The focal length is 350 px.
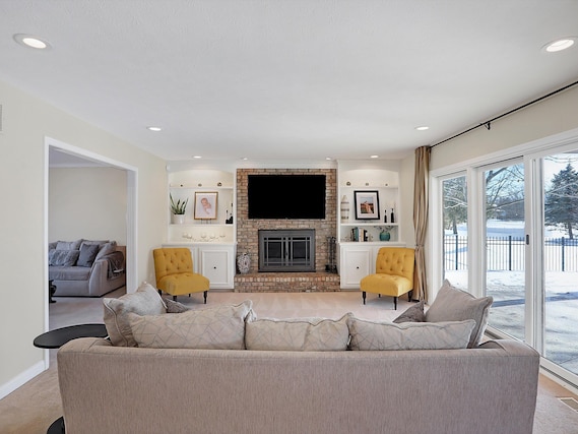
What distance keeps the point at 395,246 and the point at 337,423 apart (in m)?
5.13

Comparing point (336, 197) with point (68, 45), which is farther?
point (336, 197)

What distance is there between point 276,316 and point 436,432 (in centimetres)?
329

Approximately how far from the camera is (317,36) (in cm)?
204

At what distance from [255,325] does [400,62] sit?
198 centimetres

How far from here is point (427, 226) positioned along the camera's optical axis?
5.48 metres

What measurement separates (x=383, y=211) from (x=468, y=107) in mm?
3604

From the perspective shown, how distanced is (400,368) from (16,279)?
3026 mm

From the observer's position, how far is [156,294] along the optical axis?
7.73 feet

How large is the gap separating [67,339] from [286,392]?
1651mm

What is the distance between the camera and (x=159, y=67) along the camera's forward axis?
2468 millimetres

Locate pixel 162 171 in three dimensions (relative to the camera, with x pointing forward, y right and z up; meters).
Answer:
(6.42, -2.34, 0.84)

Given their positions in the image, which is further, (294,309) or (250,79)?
(294,309)

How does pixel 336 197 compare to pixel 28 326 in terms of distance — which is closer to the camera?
pixel 28 326

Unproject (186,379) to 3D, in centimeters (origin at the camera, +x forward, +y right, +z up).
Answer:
(164, -48, -77)

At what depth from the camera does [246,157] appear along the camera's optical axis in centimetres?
619

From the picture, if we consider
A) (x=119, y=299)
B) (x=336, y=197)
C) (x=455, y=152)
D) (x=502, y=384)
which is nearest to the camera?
(x=502, y=384)

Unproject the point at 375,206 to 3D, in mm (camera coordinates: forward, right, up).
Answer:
(6820, 1678, 198)

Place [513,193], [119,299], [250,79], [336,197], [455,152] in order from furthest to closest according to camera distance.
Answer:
[336,197] → [455,152] → [513,193] → [250,79] → [119,299]

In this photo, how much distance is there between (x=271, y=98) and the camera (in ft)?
10.2

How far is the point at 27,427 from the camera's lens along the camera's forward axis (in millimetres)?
2280

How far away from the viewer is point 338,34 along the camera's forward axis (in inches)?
79.7

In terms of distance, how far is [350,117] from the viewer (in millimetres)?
3747
